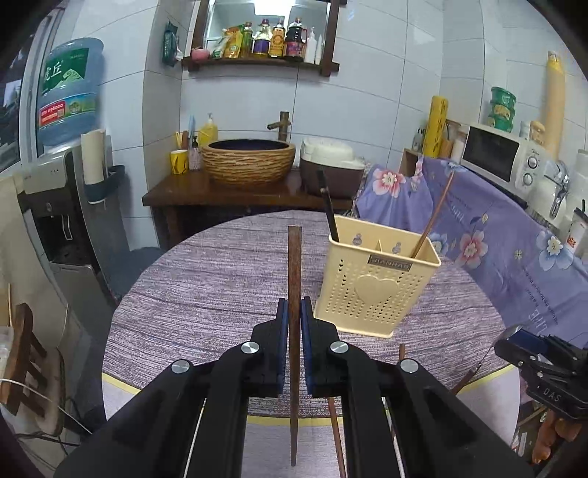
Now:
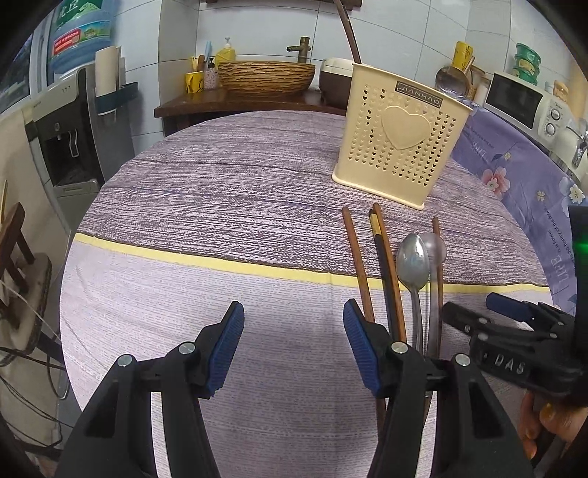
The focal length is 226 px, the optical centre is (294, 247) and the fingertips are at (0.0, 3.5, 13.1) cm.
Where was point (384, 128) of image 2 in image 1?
[356, 292]
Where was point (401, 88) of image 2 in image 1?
[373, 260]
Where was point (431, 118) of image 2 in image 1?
[399, 279]
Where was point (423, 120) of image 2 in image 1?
[392, 283]
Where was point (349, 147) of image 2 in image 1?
[326, 303]
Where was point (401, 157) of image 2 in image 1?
[372, 308]
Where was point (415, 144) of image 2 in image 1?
[384, 299]
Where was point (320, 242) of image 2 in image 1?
[304, 394]
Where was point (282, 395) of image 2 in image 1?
out of view
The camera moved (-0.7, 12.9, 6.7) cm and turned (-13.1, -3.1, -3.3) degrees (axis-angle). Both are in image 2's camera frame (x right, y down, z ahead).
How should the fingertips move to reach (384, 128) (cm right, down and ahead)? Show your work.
In image 1: (356, 292)
Lens distortion: too large to triangulate
Depth ≈ 21.1 cm
Right of the camera ≈ 9.9 cm
Down from the camera ≈ -13.0 cm
From the fingertips = (right, down, depth) - fingertips = (9.9, -13.0, 21.1) - (0.0, 3.5, 13.1) = (9.9, -16.5, 8.0) cm
Would the fingertips close on that exact spot? no
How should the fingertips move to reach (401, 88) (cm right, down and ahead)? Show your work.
In image 1: (373, 260)
Lens distortion: too large to triangulate
Depth ≈ 17.0 cm
Right of the camera ≈ 10.9 cm
Down from the camera ≈ -16.3 cm
From the fingertips = (right, down, depth) - fingertips = (10.9, -16.3, 17.0) - (0.0, 3.5, 13.1) = (10.9, -19.8, 3.9) cm
Would the fingertips close on that exact spot? no
